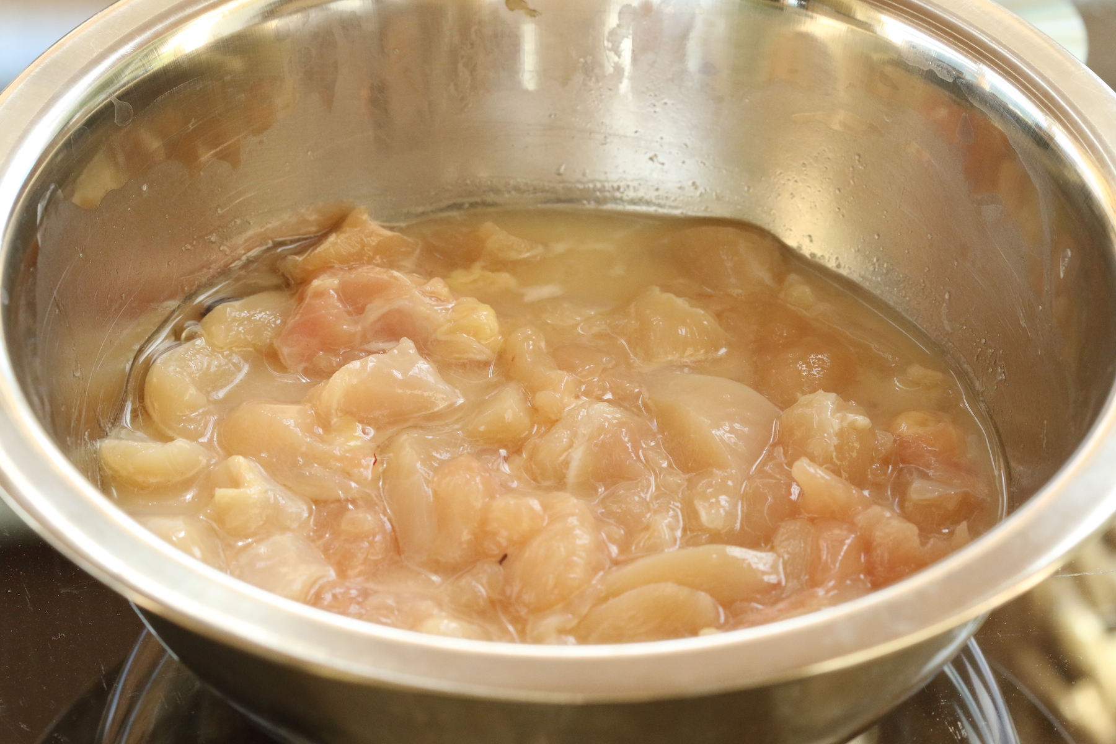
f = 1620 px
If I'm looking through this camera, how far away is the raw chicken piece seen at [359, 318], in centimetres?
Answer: 37.7 centimetres
